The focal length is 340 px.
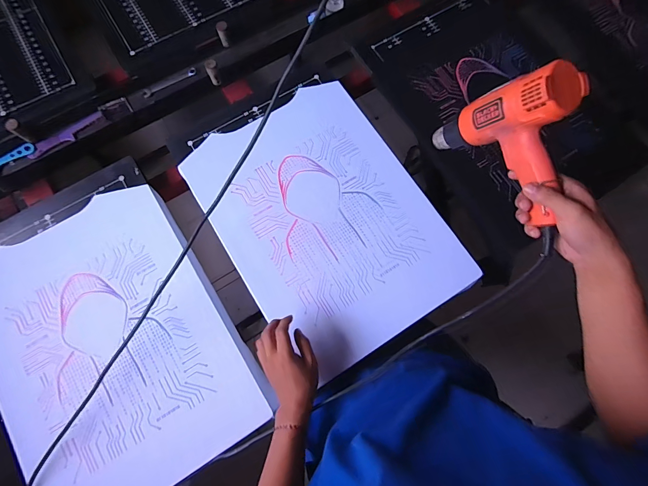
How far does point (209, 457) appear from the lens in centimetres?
58.8

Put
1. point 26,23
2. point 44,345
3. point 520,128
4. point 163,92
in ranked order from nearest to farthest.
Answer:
1. point 520,128
2. point 44,345
3. point 163,92
4. point 26,23

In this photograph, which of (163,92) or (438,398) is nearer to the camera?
(438,398)

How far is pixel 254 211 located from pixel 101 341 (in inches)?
14.87

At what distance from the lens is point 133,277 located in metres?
0.663

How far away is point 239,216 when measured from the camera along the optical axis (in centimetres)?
69.1

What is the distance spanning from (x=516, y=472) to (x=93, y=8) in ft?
4.008

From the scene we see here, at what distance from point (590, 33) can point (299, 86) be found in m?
0.747

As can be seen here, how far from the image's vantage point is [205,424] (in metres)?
0.602

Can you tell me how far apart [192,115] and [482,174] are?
670 millimetres

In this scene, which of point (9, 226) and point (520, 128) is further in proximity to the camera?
point (9, 226)

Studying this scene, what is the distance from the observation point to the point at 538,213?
16.77 inches

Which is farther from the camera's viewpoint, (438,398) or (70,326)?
(70,326)

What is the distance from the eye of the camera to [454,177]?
0.750 m

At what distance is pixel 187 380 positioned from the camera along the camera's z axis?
2.022 ft

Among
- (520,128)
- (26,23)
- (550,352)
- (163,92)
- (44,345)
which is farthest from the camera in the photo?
(26,23)

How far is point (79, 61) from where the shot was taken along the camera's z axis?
31.84 inches

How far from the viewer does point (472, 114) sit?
0.473m

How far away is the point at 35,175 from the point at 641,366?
107.5cm

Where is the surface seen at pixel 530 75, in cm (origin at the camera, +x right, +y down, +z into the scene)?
(24.1, -19.6, 39.4)

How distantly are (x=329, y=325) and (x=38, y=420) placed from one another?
1.815 ft

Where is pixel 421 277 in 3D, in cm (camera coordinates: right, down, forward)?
(19.0, 6.8, 66.1)

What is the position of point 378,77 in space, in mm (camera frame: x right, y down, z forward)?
(127, -386, 786)
